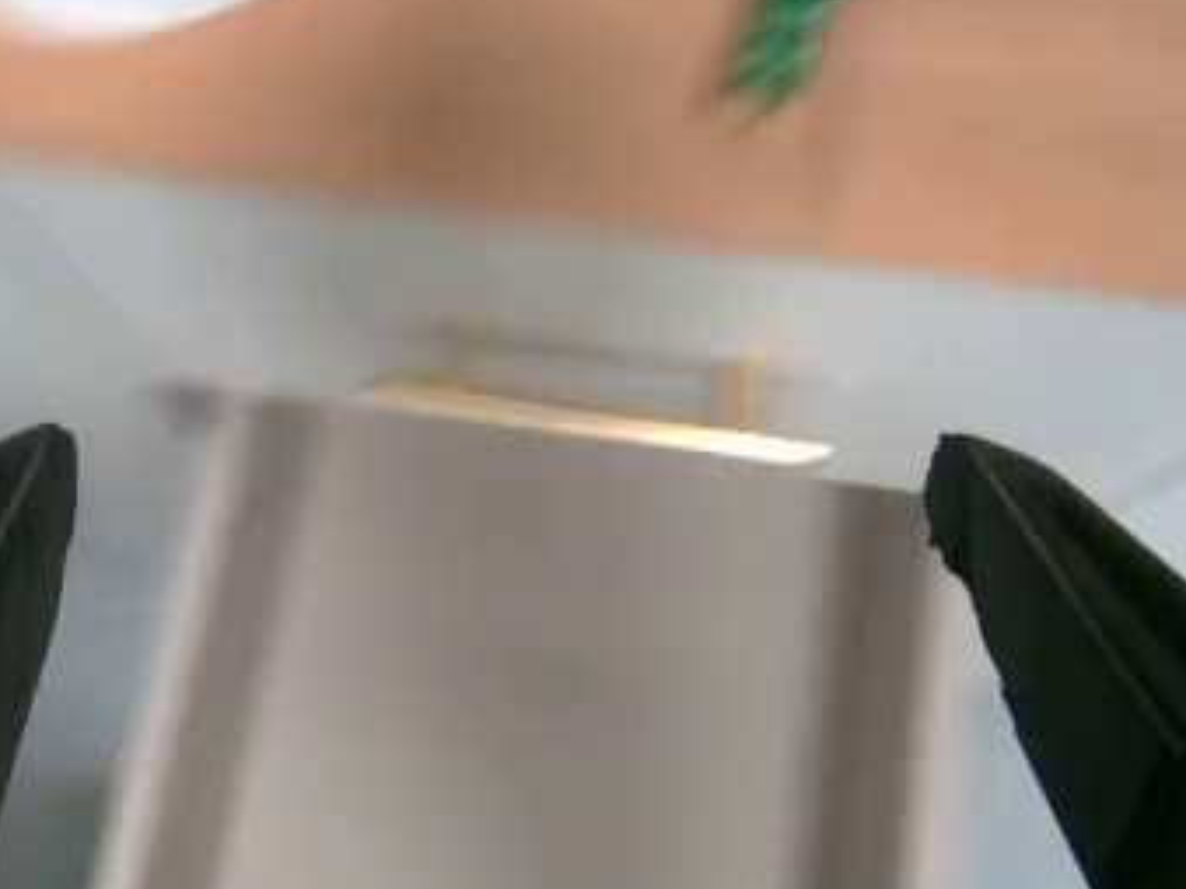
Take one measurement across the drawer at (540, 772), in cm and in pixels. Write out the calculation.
True size ≈ 33.8 cm
Opposite edges: (135, 741), (951, 804)
Apparent size = √((951 - 135)² + (804 - 741)²) = 818 px
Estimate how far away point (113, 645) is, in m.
1.013
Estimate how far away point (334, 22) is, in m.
0.279
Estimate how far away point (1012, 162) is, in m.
0.255
